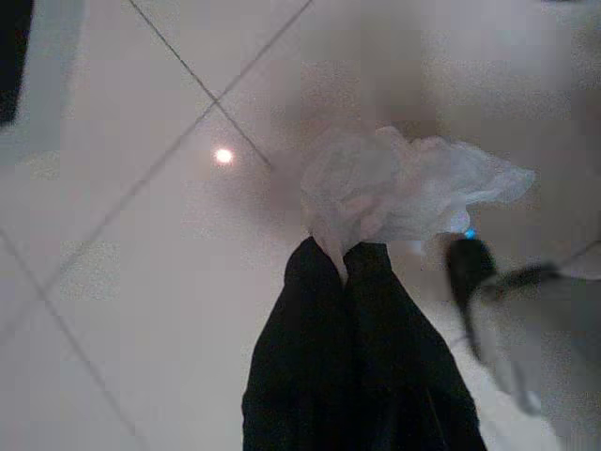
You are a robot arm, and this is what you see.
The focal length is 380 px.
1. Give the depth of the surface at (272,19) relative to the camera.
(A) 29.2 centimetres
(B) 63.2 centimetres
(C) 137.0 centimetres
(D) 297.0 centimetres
(B)
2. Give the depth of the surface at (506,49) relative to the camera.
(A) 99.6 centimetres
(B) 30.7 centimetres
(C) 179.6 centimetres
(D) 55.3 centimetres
(D)
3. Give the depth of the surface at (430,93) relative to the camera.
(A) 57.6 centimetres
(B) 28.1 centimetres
(A)
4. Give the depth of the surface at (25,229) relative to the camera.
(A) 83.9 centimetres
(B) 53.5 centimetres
(A)
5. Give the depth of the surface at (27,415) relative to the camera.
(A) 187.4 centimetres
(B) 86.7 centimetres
(B)
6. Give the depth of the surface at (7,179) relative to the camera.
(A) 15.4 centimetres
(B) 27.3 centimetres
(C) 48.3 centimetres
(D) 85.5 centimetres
(D)
